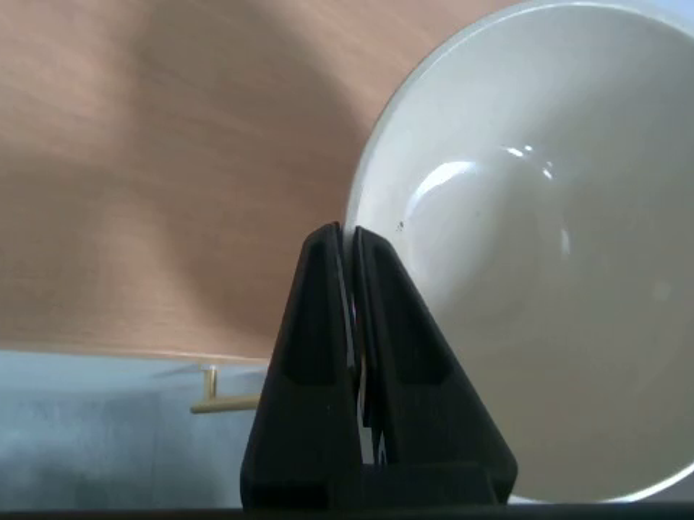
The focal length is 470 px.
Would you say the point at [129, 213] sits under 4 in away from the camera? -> No
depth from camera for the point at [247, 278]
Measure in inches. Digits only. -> 6.4
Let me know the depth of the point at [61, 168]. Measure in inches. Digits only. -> 5.1
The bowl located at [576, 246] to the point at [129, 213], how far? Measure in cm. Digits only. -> 16.0
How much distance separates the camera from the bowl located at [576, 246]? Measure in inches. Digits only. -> 7.2
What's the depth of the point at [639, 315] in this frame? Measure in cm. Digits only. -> 17.4
